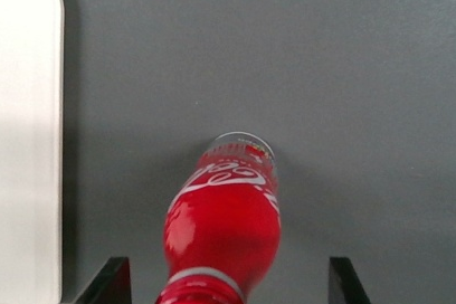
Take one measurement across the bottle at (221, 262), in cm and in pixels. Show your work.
True span ≈ 4.1 cm
Edges: (164, 251), (266, 271)
Apparent span = √((266 - 164)² + (271 - 251)²) = 104 px
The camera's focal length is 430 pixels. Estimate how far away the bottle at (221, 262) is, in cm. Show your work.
Depth = focal length × true span / apparent span = 430 × 4.1 / 104 = 17.0 cm
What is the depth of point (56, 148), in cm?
29.6
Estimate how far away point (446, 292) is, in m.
0.31
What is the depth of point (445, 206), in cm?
30.1
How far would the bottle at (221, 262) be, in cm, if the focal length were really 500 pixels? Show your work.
Depth = focal length × true span / apparent span = 500 × 4.1 / 104 = 19.7 cm
